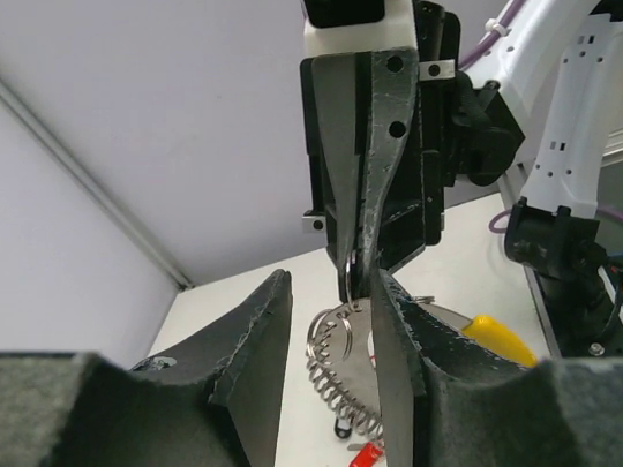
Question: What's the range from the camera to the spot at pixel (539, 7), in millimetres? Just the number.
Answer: 348

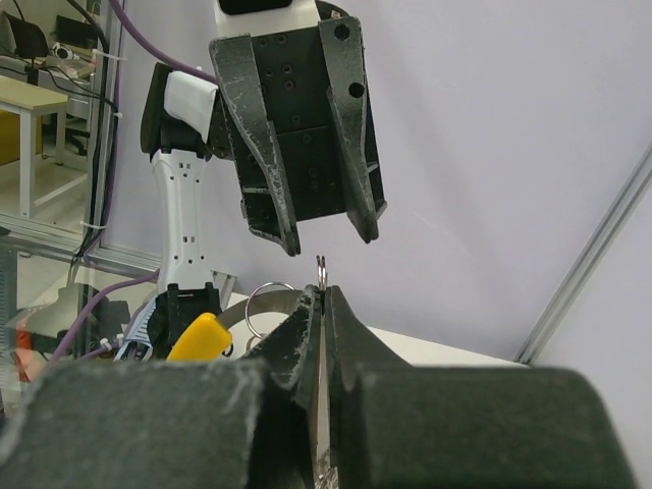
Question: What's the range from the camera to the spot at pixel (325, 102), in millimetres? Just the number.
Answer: 216

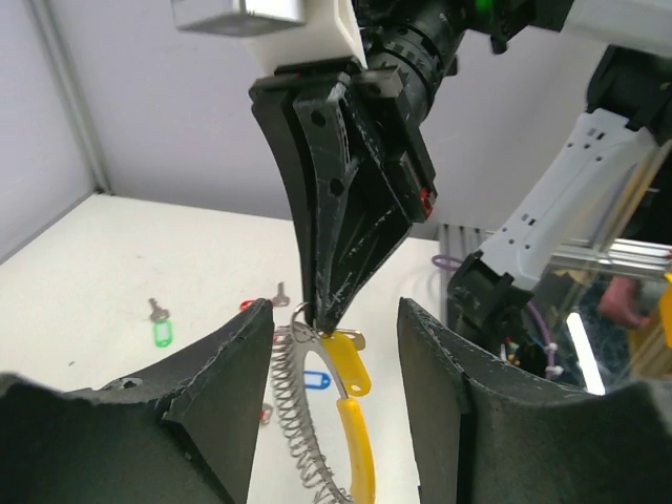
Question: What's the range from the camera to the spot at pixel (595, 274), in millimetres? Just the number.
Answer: 712

